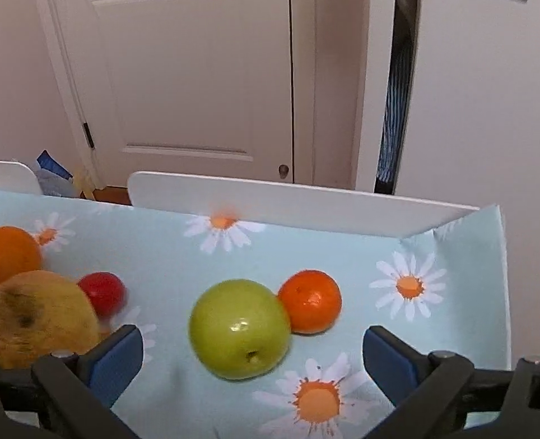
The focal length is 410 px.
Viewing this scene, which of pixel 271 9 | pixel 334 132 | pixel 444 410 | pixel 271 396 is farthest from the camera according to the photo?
pixel 334 132

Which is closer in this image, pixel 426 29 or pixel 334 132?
pixel 426 29

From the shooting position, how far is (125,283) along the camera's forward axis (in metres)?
0.284

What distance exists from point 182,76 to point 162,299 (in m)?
1.087

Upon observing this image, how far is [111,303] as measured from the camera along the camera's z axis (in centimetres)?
25.4

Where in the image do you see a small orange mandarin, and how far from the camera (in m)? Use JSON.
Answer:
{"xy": [310, 301], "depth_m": 0.235}

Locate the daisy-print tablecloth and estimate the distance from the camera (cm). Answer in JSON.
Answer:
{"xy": [357, 247], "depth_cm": 29.7}

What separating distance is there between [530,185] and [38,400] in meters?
0.389

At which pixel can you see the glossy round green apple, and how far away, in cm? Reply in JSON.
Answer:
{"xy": [239, 328], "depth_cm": 20.5}

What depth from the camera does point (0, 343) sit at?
0.181m

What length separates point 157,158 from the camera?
4.828 ft

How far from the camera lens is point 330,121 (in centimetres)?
122.6

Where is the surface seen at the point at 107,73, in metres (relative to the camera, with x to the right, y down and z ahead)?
(-0.531, -0.488, 1.256)

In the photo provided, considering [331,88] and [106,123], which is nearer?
[331,88]

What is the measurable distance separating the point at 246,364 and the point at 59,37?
1377mm

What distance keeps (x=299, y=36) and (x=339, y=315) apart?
0.977 metres

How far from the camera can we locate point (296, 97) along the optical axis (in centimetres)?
119.4

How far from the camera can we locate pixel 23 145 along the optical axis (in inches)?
47.13

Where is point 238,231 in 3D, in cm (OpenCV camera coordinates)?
(-2.3, 0.9, 31.4)

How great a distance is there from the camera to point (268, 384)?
0.226m
